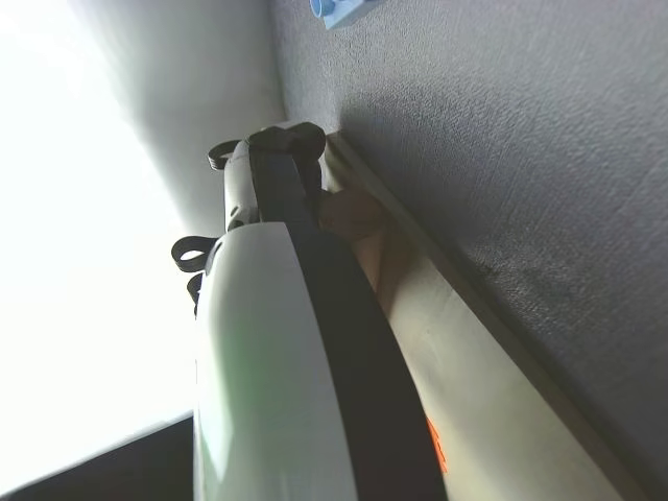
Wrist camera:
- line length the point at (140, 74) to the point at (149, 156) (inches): 2.1
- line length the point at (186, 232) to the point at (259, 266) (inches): 10.1
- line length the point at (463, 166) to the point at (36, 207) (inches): 11.5
